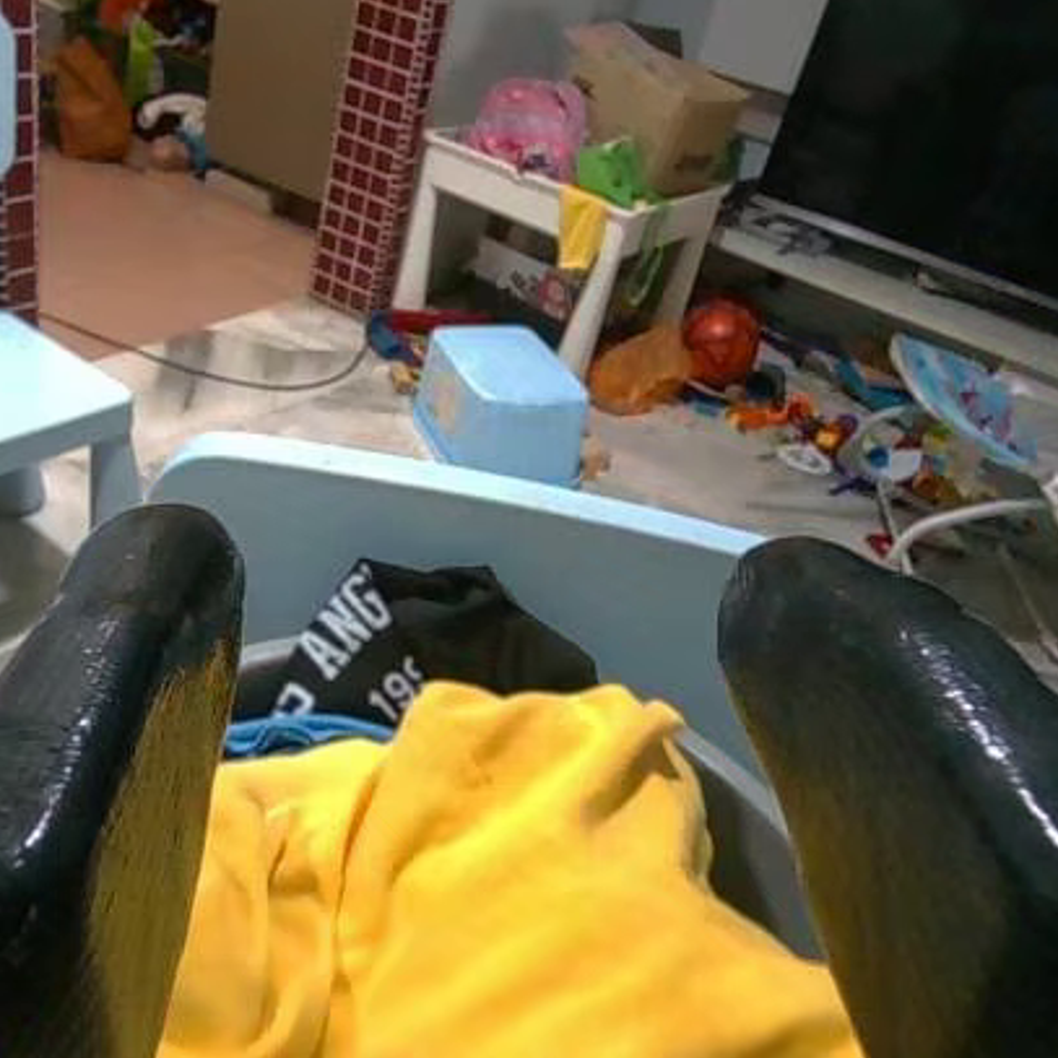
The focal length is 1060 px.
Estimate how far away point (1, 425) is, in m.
1.095
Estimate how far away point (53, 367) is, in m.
1.211
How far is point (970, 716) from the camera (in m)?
0.067
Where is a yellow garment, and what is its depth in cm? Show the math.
Location: (583, 211)
Endpoints: (582, 191), (582, 271)
Apparent size = 271 - 191 = 80 px
Physical size ~ 13.7 cm
Depth = focal length * physical size / apparent size = 1060 * 13.7 / 80 = 181.5 cm
